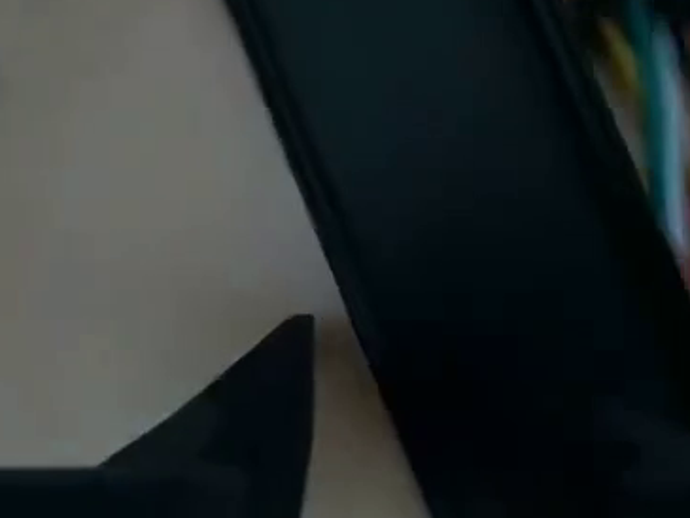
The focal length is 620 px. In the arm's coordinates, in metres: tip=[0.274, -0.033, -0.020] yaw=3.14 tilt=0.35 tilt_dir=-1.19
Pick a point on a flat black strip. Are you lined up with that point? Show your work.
Flat black strip: pixel (475, 275)
Going straight down, the gripper lands at: (385, 343)
Error right in the image: about 0.015 m
Error up in the image: about 0.013 m
Image right, in the arm's axes = (cos(yaw), sin(yaw)) = (cos(3.14), sin(3.14)) = (-1.000, 0.002)
Image up, in the arm's axes = (-sin(yaw), cos(yaw)) = (-0.002, -1.000)
Move = error right * image right + error up * image up = 0.015 * (-1.000, 0.002) + 0.013 * (-0.002, -1.000) = (-0.015, -0.013) m
Target = tip + move = (0.274, -0.033) + (-0.015, -0.013) = (0.259, -0.046) m
Distance to move = sqrt((-0.015)^2 + (-0.013)^2) = 0.01985 m
Lined up (within 0.02 m)? 0.01985 < 0.02, so yes
